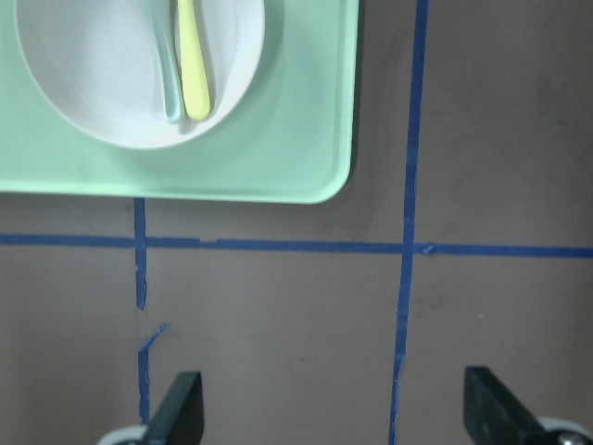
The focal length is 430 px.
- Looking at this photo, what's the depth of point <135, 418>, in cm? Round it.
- Depth: 42 cm.
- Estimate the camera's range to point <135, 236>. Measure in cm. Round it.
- It's roughly 39 cm from the lens.
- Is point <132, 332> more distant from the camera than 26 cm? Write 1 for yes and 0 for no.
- 1
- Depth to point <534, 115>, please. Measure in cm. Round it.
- The camera is 38 cm from point <534, 115>.
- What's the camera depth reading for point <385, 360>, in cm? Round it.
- It's roughly 41 cm from the lens.
